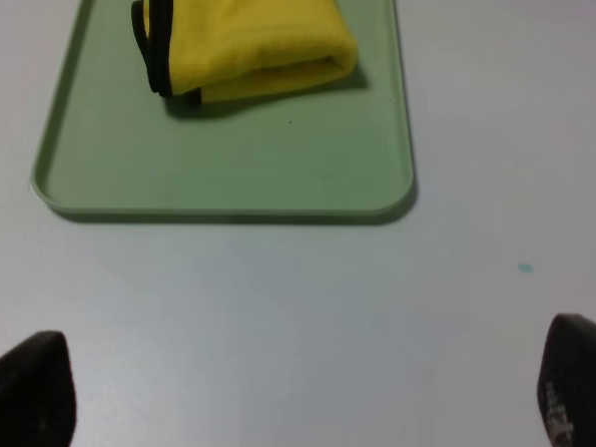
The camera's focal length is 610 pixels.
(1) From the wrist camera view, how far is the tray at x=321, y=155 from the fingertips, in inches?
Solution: Approximately 13.4 inches.
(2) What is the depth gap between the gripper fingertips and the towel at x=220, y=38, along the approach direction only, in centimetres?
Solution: About 38.1 centimetres.
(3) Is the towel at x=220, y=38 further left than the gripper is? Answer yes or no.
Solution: yes
